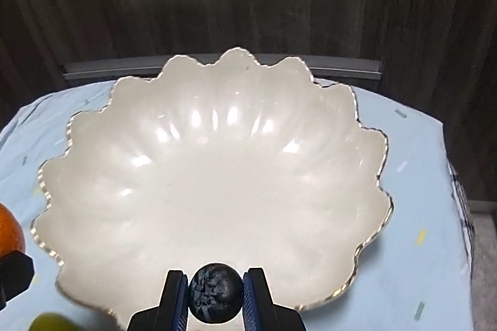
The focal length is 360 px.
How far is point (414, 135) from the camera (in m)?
0.327
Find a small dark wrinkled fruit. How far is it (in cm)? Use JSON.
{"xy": [216, 288], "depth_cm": 11.6}
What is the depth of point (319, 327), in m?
0.244
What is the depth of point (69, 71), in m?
0.649
